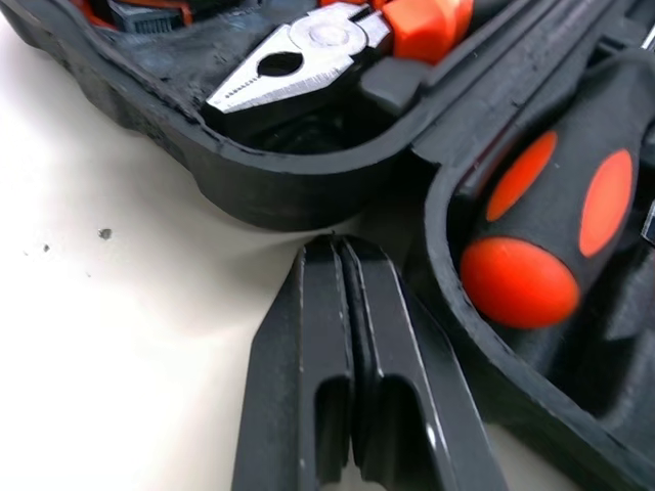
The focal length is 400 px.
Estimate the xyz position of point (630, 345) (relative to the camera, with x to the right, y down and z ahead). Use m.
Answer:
(0.057, 0.019, 0.075)

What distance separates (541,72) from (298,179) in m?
0.073

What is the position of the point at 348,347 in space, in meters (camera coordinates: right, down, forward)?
(0.003, 0.015, 0.060)

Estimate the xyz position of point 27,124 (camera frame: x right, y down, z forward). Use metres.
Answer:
(-0.092, -0.037, 0.121)

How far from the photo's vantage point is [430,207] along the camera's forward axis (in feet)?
0.246

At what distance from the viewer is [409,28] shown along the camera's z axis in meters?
0.106

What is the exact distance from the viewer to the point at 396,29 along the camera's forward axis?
4.18 inches

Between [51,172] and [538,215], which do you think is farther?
[51,172]

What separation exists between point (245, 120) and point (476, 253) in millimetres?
57

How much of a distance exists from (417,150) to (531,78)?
0.140ft

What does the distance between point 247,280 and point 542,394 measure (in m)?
0.065

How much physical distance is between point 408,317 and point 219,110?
0.058m

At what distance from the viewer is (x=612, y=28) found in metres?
0.124

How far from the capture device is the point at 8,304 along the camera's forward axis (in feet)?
0.293

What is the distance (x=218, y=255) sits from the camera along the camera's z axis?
0.100m

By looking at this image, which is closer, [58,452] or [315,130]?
[58,452]

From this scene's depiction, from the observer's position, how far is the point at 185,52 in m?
0.105

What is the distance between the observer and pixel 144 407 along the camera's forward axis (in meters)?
0.080

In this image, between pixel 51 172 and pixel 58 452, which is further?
pixel 51 172

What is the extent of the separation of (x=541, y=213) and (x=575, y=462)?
0.044 meters

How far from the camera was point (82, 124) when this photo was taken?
121mm
